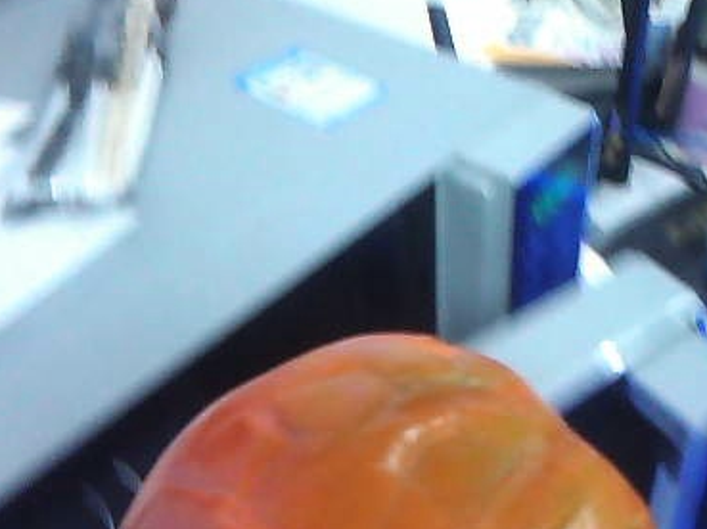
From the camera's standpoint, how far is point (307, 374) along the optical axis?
4.70 inches

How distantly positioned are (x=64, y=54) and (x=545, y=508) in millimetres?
406

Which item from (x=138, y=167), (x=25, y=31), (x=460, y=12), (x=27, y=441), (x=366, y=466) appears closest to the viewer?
(x=366, y=466)

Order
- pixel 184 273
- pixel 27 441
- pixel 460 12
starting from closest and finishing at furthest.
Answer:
pixel 27 441 < pixel 184 273 < pixel 460 12

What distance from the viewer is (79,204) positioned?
1.174 feet

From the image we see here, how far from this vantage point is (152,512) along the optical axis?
108 mm

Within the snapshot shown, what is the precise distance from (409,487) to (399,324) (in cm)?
31.8

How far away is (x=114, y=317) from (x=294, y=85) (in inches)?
6.52

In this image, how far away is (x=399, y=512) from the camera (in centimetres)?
9.6

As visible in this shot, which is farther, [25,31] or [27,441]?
[25,31]

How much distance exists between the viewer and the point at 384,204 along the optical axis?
358 mm

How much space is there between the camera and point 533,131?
0.40 m

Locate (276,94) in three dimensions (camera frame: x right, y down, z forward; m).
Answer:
(-0.037, -0.082, 0.425)

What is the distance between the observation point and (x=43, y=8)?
1.654 feet

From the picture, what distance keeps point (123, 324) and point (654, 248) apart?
474mm

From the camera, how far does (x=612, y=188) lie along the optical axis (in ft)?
2.38

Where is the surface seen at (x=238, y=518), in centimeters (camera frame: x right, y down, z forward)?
(-1.2, 2.7, 10.0)

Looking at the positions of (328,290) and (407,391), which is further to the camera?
(328,290)

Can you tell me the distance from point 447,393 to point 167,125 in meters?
0.32

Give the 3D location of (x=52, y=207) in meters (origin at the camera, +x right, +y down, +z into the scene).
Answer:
(-0.116, -0.023, 0.357)

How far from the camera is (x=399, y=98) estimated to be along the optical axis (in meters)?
0.42

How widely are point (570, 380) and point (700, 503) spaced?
0.06 metres

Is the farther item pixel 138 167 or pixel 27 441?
pixel 138 167
